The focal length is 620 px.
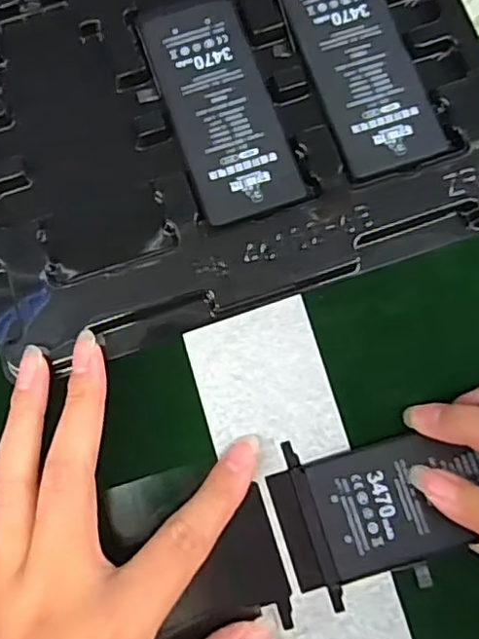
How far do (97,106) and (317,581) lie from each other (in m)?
0.207

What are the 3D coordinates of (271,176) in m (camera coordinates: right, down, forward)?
(0.013, -0.059, 0.254)

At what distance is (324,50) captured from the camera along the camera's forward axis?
0.262 metres

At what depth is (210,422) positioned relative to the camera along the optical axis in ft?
0.828

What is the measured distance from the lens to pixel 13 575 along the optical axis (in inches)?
8.33

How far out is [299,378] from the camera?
0.841 feet

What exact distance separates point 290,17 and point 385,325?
0.452 ft

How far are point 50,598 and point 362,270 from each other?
0.542 feet

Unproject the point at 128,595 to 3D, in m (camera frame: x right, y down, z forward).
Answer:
(-0.037, 0.089, 0.211)

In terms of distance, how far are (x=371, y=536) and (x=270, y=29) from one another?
20.8cm

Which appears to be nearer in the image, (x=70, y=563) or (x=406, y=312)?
(x=70, y=563)

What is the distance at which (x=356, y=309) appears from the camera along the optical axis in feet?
0.856

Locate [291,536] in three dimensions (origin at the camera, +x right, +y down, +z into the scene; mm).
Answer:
(19, 81, 251)

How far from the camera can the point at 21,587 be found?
8.28 inches

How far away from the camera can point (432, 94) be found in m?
0.264

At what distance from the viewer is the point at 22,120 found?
0.247m

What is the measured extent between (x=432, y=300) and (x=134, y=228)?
0.125m

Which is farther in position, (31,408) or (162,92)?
(162,92)

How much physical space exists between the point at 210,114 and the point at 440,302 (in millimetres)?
122

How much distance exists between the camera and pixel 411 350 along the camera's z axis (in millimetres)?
263
